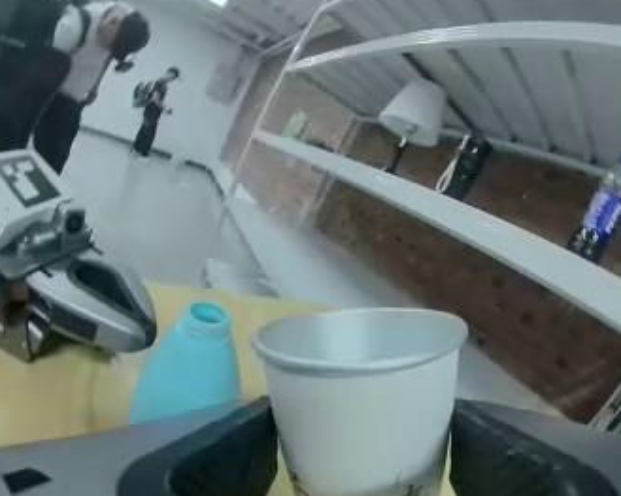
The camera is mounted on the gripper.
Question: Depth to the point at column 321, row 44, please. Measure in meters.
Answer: about 2.981m

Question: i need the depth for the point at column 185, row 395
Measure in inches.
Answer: about 5.8in

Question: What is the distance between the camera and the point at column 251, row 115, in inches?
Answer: about 170.7in

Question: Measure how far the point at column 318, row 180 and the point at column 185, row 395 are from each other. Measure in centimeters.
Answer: about 206.9cm

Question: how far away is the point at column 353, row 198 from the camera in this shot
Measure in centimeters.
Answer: about 176.4cm

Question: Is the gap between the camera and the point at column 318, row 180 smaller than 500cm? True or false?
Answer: true

